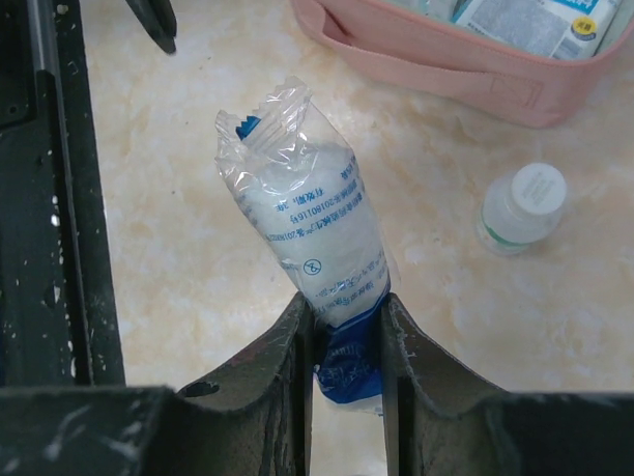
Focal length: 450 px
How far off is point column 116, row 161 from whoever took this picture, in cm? 40.6
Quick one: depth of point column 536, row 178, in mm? 227
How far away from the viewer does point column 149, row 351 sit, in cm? 37.0
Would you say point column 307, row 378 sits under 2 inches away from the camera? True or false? false
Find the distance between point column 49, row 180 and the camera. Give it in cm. 41.5
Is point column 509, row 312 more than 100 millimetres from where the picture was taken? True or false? true
